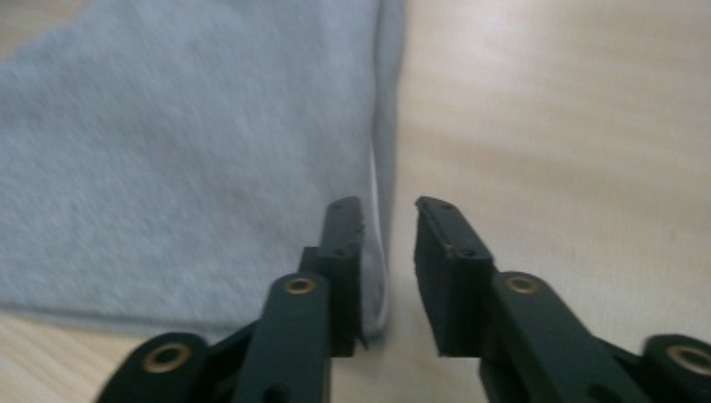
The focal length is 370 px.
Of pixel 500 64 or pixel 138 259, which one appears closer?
pixel 138 259

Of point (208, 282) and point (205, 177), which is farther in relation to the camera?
point (205, 177)

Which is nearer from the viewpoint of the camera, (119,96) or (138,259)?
(138,259)

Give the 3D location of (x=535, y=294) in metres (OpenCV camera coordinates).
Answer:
(0.034, 0.018, 0.068)

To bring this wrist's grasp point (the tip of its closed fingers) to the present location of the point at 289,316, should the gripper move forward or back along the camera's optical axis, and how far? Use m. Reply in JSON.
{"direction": "back", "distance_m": 0.050}

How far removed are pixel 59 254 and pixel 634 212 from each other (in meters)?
0.24

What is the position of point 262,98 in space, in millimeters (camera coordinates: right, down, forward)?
(-49, -54, 192)

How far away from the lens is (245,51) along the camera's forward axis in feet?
0.70

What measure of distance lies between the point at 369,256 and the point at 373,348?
3.3 centimetres

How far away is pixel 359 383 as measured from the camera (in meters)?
0.12

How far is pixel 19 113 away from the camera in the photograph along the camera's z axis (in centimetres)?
21.3

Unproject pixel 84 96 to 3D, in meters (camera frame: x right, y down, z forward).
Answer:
(-0.159, -0.061, 0.213)

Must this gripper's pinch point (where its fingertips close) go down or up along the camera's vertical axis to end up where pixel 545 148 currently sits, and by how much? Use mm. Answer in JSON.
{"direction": "up", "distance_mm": 29}

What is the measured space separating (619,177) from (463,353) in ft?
0.38

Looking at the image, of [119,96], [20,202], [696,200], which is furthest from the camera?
[119,96]

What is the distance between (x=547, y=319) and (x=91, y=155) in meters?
0.22

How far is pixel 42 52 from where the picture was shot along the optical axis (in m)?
0.24

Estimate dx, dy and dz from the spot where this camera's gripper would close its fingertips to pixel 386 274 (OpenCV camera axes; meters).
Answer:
(0.003, 0.020, 0.022)

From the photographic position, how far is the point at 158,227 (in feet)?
0.54

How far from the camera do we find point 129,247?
0.16m

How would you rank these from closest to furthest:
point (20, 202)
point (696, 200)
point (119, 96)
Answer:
point (696, 200) → point (20, 202) → point (119, 96)

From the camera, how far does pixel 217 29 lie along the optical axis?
0.23 metres

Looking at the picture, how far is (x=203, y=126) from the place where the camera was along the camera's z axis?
0.617 feet

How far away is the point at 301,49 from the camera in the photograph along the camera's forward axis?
0.677 feet

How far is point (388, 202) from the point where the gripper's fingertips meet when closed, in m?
0.04

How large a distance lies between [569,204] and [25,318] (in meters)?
0.23

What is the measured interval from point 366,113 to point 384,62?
3.5 centimetres
